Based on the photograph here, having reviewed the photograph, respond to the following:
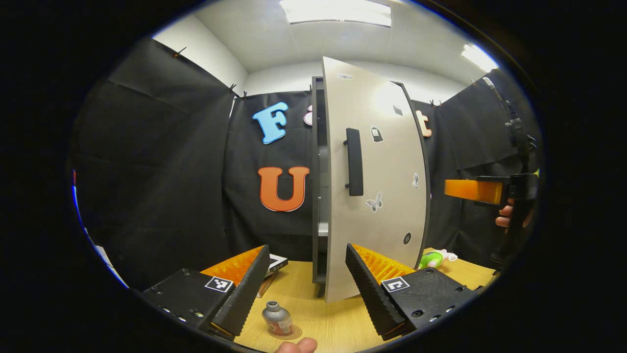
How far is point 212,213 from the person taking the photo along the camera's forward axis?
2.520ft

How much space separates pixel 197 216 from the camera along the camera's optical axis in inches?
26.80

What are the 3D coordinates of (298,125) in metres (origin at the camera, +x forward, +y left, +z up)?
(1.002, 0.091, 0.395)

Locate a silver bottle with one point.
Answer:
(277, 318)

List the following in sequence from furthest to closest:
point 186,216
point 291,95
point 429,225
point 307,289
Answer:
point 291,95 > point 429,225 > point 186,216 > point 307,289

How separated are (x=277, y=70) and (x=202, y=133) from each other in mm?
1513

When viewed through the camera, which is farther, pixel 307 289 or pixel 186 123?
pixel 186 123

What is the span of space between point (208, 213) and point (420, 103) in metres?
1.860

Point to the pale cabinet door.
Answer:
(377, 196)

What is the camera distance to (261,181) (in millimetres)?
913

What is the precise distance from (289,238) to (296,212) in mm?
180

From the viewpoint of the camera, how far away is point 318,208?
1.444ft

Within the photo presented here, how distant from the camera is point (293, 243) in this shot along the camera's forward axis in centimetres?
81.2

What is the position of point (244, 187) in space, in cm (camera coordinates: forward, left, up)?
(88.9, 40.9, -6.6)

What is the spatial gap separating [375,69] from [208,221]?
7.815 ft

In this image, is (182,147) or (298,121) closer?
(182,147)

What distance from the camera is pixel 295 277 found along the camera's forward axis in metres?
0.588

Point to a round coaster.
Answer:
(294,334)

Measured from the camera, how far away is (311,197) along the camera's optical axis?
859mm

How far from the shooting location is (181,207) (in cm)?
60.7
